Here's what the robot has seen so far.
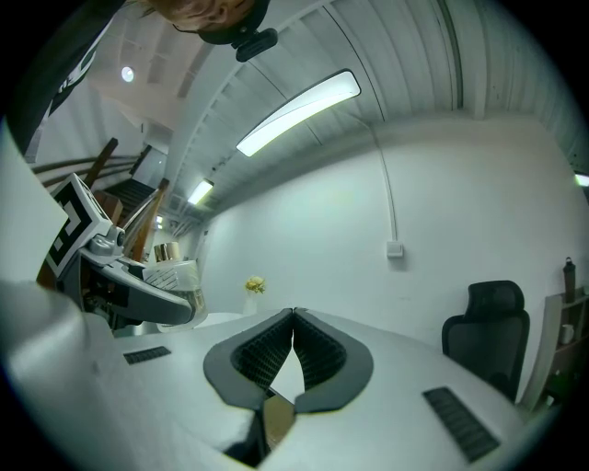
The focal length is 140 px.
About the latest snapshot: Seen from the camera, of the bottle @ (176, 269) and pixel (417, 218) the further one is pixel (417, 218).
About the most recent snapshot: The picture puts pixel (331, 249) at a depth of 94.7 centimeters.
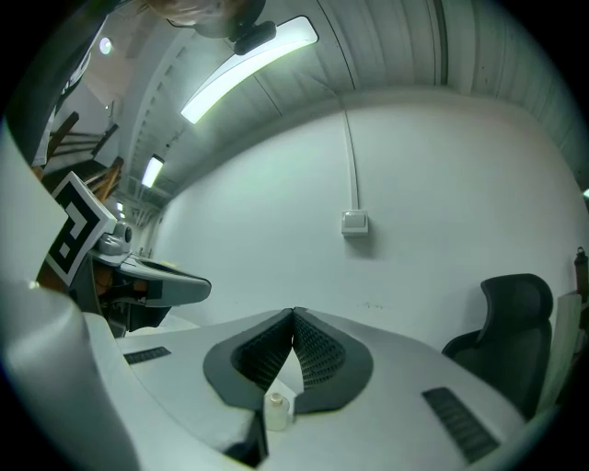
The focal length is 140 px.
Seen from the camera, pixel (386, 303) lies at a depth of 35.7 centimeters.
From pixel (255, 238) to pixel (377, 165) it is 67.0 centimeters.
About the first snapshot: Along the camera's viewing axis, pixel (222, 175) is 212.0 centimeters out.
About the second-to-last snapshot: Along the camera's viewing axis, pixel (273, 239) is 136.3 centimeters out.
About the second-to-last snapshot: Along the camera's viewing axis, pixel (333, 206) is 105.7 centimeters out.
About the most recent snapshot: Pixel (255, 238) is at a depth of 69.6 centimeters.
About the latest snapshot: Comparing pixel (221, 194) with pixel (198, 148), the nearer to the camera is pixel (221, 194).
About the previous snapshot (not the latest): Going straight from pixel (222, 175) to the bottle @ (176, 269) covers 253.3 centimeters.
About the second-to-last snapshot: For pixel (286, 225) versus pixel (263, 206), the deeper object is pixel (263, 206).
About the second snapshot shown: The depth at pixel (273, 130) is 104.8 centimeters.
